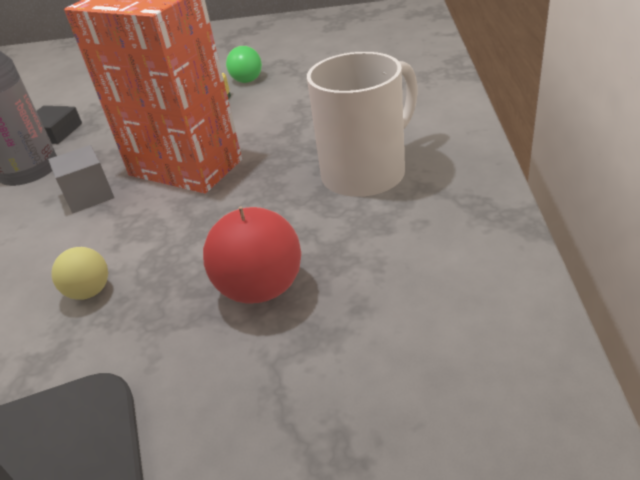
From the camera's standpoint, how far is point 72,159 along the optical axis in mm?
545

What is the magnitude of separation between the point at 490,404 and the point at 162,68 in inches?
13.68

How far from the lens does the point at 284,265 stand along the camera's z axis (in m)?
0.397

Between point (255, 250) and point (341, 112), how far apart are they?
145 millimetres

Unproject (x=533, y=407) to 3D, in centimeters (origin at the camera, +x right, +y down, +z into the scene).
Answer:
(12.1, 9.5, 33.7)

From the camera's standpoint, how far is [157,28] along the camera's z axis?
0.450m

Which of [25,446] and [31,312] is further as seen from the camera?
[31,312]

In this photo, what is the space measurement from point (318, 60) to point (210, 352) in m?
0.472

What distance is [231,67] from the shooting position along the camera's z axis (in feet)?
2.301

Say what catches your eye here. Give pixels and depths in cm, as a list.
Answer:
- cube (81, 178): 53.5 cm
- ball (79, 273): 42.9 cm

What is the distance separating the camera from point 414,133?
58.6 centimetres

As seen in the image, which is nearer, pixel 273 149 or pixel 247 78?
pixel 273 149

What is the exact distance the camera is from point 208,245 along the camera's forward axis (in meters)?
0.402

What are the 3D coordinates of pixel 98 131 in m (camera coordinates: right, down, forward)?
(-0.251, -0.123, 0.673)

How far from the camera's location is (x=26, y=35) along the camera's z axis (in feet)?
3.314

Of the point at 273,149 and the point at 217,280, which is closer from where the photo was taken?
the point at 217,280

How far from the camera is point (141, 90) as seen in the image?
50.1 centimetres

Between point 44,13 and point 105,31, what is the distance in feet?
2.029
